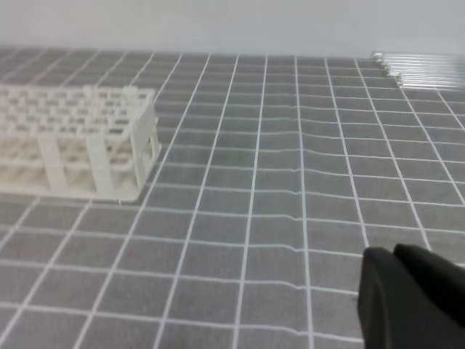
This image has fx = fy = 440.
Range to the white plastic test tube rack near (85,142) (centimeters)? 35.3 cm.
